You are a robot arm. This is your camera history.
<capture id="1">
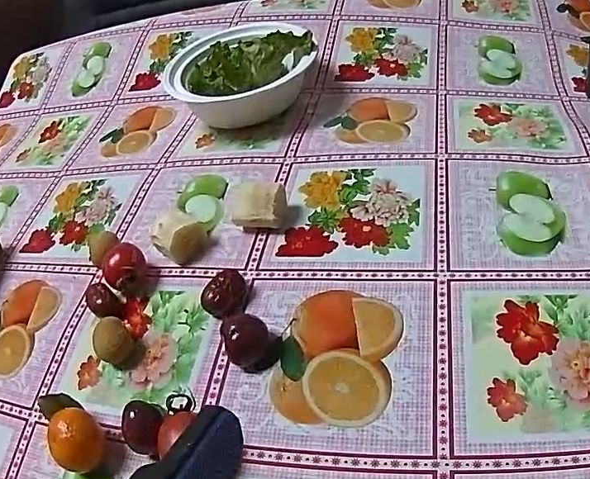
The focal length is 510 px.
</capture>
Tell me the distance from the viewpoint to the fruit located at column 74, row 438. Approx. 0.229 m.
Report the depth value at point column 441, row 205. Approx. 0.342 m.
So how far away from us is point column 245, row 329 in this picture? Approx. 0.269 m.
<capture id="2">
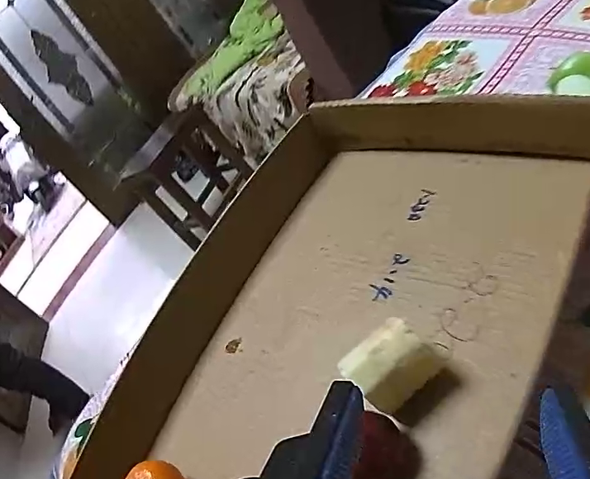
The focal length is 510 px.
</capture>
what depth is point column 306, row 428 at Approx. 0.217 m.
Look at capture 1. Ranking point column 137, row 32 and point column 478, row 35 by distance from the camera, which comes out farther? Point column 137, row 32.
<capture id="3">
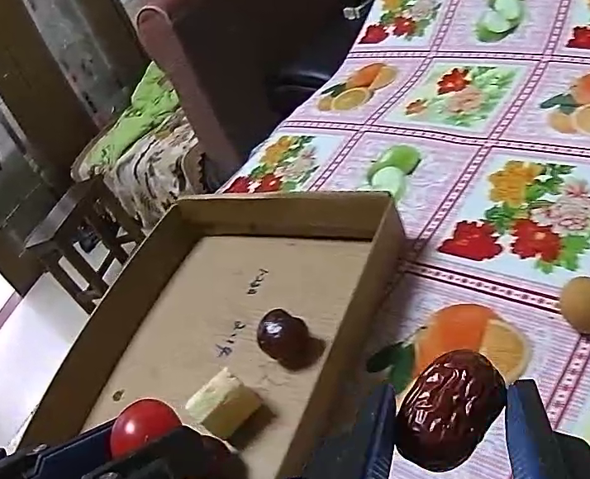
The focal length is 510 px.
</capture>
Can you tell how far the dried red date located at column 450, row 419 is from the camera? Approx. 0.105 m.
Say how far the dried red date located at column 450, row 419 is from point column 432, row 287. Approx. 0.182 m.
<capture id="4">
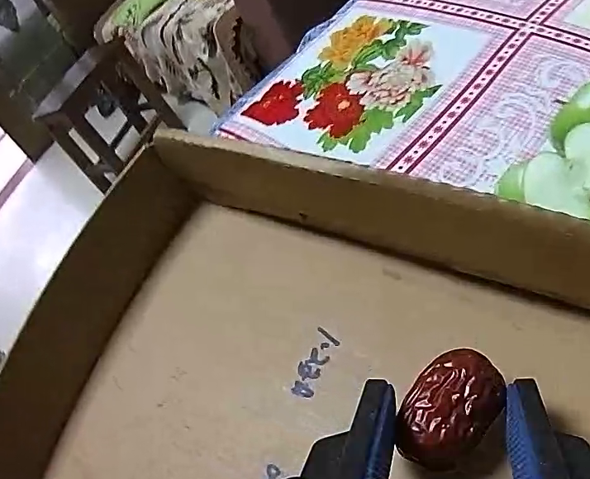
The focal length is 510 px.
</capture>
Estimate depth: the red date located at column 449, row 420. Approx. 0.108 m.
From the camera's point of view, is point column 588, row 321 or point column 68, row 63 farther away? Point column 68, row 63.
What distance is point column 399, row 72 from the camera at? Approx. 0.227 m.
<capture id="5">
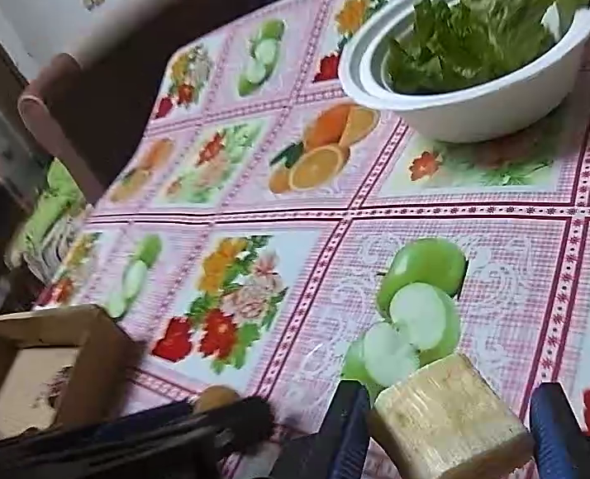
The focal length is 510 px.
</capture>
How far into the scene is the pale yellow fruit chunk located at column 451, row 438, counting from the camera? Approx. 0.098 m.
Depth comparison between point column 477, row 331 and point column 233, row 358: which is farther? Point column 233, row 358.
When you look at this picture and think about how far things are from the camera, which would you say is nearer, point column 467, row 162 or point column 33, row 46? Point column 467, row 162.
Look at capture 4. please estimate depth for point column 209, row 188 Approx. 0.212 m.
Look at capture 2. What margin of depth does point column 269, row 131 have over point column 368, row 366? Approx. 1.751 m.
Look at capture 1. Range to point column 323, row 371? Approx. 0.264 m.
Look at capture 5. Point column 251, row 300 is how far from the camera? Approx. 0.276 m.
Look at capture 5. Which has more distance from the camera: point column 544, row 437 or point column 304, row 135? Point column 304, row 135.
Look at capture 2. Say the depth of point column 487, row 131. Approx. 0.253 m.
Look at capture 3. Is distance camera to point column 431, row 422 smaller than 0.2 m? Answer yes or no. Yes.
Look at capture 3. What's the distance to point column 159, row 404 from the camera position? Approx. 0.191 m.
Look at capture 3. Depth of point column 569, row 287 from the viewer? Approx. 0.211 m.
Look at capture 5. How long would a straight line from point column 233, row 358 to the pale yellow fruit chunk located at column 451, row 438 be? Approx. 0.171 m.
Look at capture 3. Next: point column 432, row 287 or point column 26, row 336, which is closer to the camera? Point column 432, row 287.
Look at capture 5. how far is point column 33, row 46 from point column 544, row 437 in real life Approx. 3.596 m.
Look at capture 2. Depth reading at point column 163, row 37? Approx. 2.941 m.
